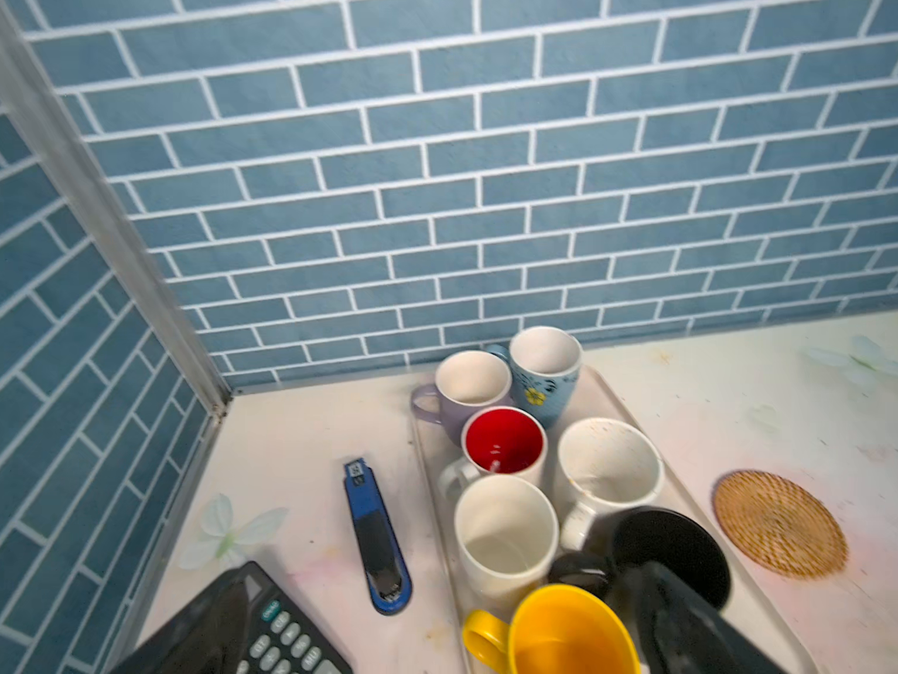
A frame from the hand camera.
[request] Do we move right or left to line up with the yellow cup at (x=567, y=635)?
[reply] Right.
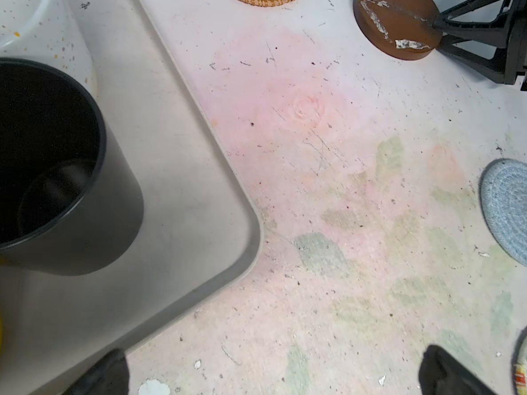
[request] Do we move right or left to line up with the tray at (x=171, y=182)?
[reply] Left.
